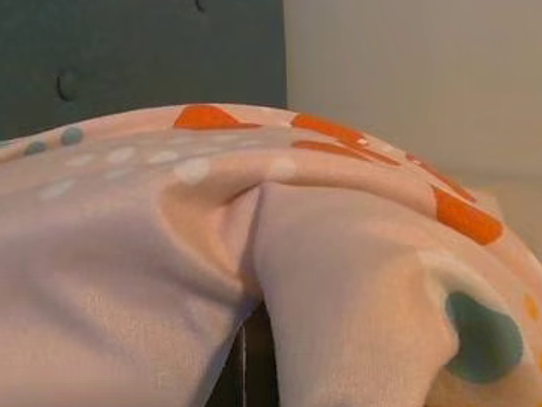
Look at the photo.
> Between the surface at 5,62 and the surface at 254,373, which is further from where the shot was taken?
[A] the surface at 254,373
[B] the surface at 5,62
[B]
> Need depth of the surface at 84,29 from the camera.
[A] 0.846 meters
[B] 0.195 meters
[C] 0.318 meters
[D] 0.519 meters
[D]
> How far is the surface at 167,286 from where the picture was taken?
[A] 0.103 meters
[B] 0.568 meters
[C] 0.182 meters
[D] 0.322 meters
[A]
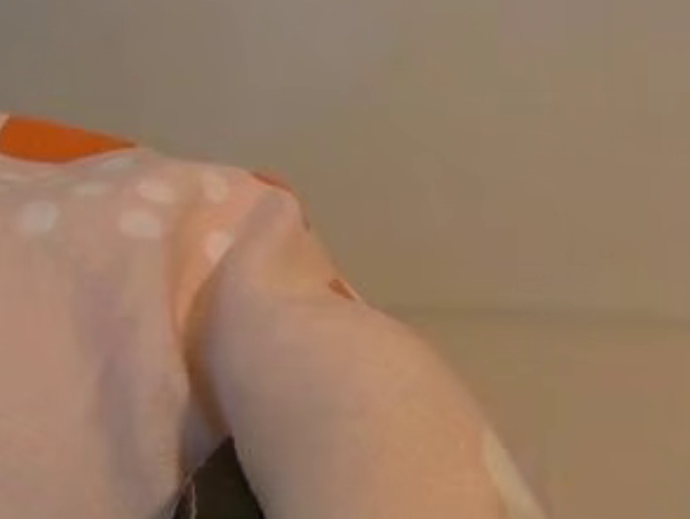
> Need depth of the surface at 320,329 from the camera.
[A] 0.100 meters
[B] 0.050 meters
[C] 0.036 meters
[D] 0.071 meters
[A]
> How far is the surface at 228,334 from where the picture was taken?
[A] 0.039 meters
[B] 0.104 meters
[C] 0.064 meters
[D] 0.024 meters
[B]
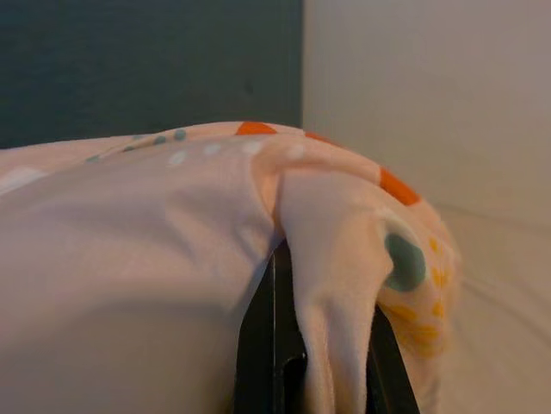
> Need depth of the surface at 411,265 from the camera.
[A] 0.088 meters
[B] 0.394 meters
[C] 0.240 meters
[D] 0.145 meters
[A]
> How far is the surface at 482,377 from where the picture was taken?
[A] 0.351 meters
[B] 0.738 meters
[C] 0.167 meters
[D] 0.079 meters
[A]
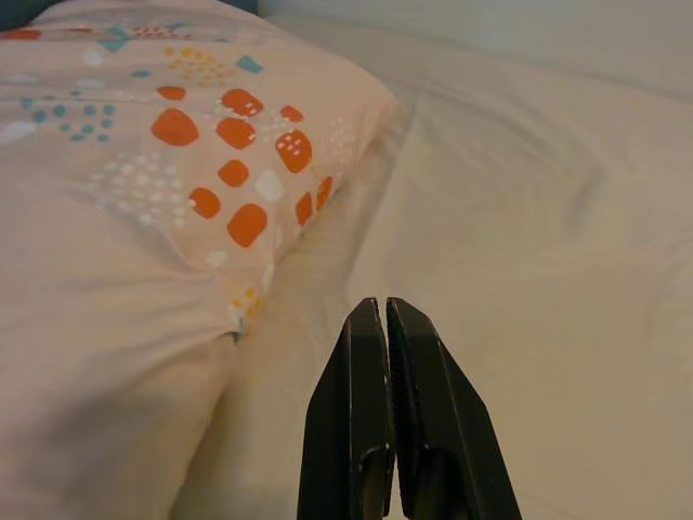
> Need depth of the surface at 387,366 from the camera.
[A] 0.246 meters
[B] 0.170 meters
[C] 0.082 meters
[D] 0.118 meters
[C]
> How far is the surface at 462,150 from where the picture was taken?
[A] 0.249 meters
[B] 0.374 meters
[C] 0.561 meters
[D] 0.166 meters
[C]
